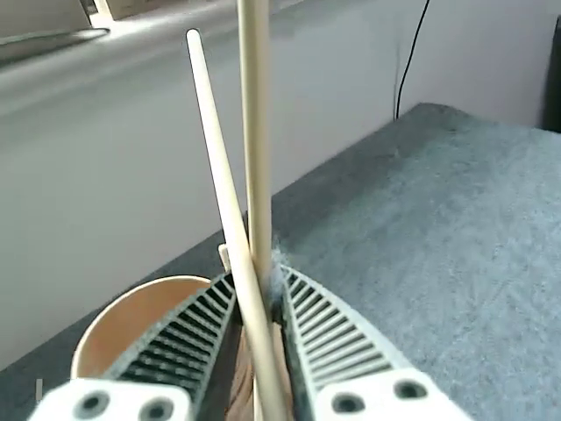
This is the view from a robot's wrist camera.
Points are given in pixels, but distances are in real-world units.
Operator: Pixel (475, 89) and pixel (10, 30): distance?
Robot: 816mm
Operator: Measure how far pixel (194, 379) and pixel (457, 297) are from each other.
Robot: 347mm
Operator: depth of pixel (457, 297)
Robot: 374mm
Operator: How far is pixel (475, 89) from where the picture was taken?
Robot: 830mm
Operator: From where this photo was taken, how far away is pixel (183, 205)?
Robot: 478mm
Operator: Using depth, how far is pixel (345, 138) from pixel (21, 16)?
Robot: 441mm
Operator: camera to pixel (10, 30) distance pls
Robot: 311mm
